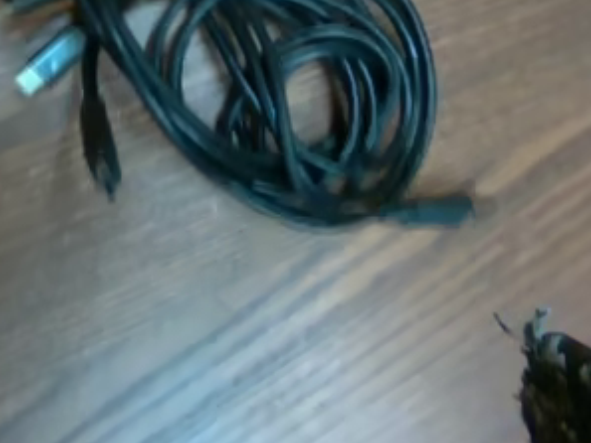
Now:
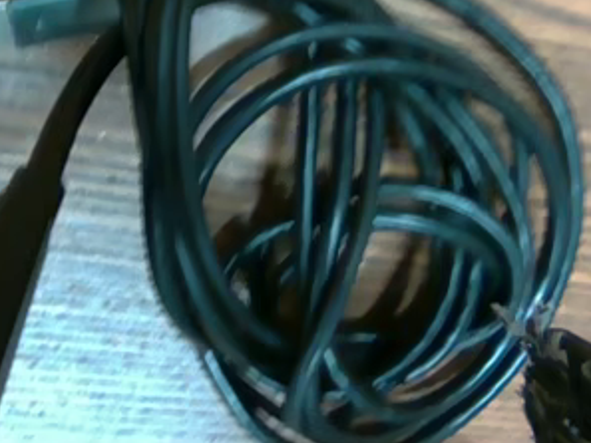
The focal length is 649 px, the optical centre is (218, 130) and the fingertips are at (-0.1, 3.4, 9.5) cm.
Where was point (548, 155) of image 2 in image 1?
out of view
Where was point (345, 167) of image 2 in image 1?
[251, 50]
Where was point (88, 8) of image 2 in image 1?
[72, 44]
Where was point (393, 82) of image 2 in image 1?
out of view
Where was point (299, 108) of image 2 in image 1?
[210, 36]
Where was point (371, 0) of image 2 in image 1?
out of view
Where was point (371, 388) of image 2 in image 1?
[343, 162]
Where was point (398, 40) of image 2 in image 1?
out of view
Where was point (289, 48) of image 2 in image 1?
[183, 5]
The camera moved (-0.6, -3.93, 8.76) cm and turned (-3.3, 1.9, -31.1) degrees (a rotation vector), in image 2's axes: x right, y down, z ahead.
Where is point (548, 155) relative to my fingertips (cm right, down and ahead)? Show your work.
Match in image 1: out of view, so can't triangulate
Depth ≈ 14.7 cm
Right of the camera = (x - centre x) × depth / focal length = (548 - 218) × 14.7 / 649 = 7.5 cm
Down from the camera = (y - centre y) × depth / focal length = (155 - 130) × 14.7 / 649 = 0.6 cm
Offset = (right, down, depth) - fingertips = (7.5, 0.6, 14.7) - (-0.1, 3.4, 9.5) = (7.6, -2.8, 5.2) cm
Between the fingers? no
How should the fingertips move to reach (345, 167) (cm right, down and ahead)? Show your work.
Match in image 1: (251, 50)
Lens distortion: small
With the camera's turn undone = (251, 50) rotated by (3.3, -1.9, 31.1) degrees = (277, 37)
Parallax in y = 37 - 167 = -130 px
Pixels from centre = 37 - 130 = -93 px
Depth = (focal length × move down - pixels from centre × move ahead) / parallax = (649 × (-3.93) - (-93) × 8.76) / (-130) = (-2550.57 - (-814.68)) / (-130) = -1735.89 / (-130) = 13.4 cm
Right of the camera = (x - centre x) × depth / focal length = (345 - 218) × 13.4 / 649 = 2.6 cm
Down from the camera = (y - centre y) × depth / focal length = (167 - 130) × 13.4 / 649 = 0.8 cm
Offset = (right, down, depth) - fingertips = (2.6, 0.8, 13.4) - (-0.1, 3.4, 9.5) = (2.7, -2.6, 3.9) cm
Between the fingers? no
